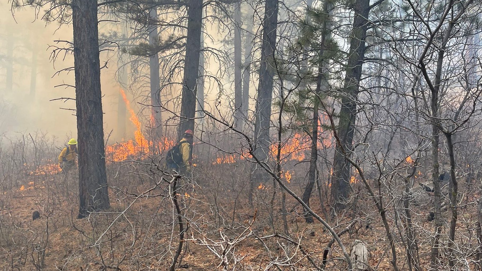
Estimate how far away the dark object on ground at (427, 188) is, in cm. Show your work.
Edge pixels: (418, 184), (434, 191)
True span ≈ 38.8 cm
Span in pixels = √((434 − 418)² + (191 − 184)²) = 17 px
Focal length ≈ 340 px
Depth = focal length × true span / span in pixels = 340 × 38.8 / 17 = 776.0 cm
